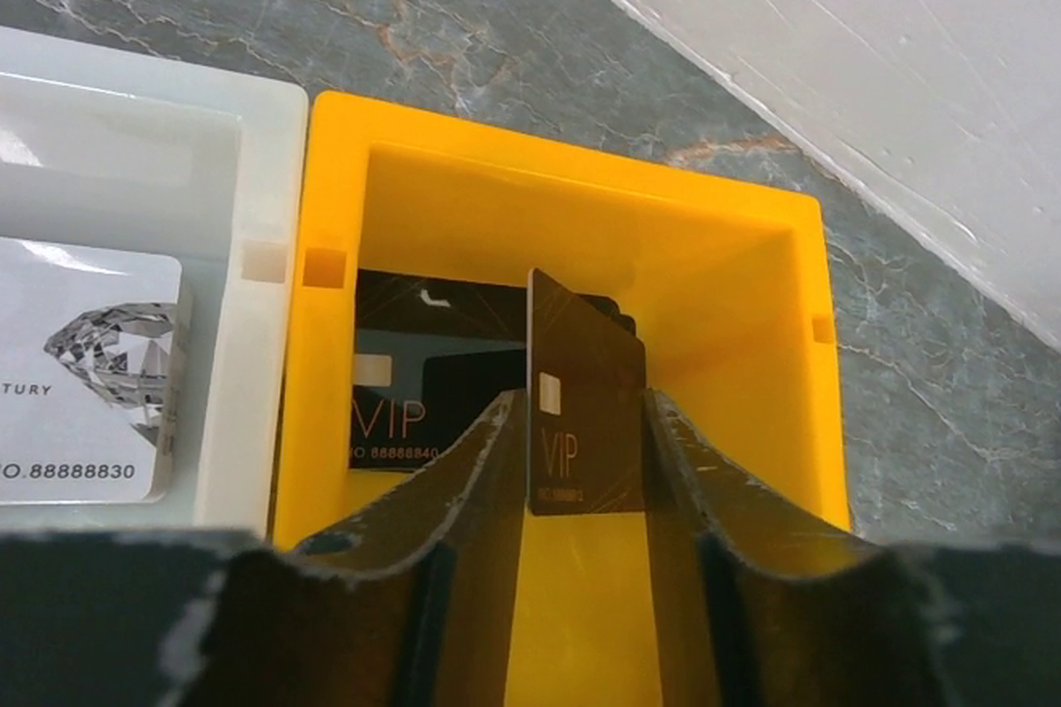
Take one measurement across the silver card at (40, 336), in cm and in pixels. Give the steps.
Real span ≈ 5.4 cm
Opposite edges: (40, 243), (40, 503)
Span in pixels = 503 - 243 = 260 px
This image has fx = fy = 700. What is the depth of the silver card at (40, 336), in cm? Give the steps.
Depth = focal length * real span / span in pixels = 700 * 5.4 / 260 = 14.5 cm
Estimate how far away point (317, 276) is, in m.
0.118
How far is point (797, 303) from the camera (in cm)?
16.4
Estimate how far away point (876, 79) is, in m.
0.254
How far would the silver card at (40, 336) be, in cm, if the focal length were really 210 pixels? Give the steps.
Depth = focal length * real span / span in pixels = 210 * 5.4 / 260 = 4.4 cm
